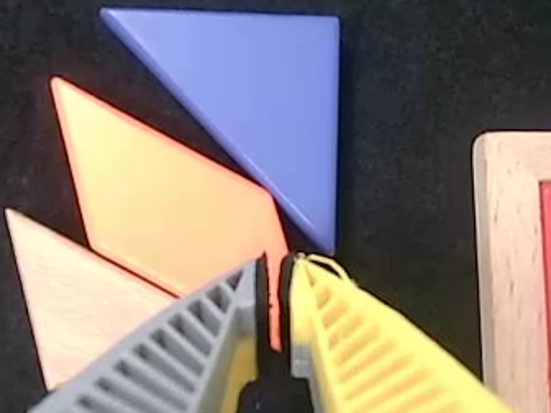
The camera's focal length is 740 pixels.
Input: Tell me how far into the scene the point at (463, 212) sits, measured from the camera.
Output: 5.9 in
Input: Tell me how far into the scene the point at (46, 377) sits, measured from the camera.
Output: 5.5 in
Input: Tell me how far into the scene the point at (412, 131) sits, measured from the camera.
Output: 6.0 in
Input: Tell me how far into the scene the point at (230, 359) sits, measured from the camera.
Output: 4.3 in
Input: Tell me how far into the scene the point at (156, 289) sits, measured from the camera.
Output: 5.5 in
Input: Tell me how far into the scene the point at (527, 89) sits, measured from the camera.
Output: 6.0 in
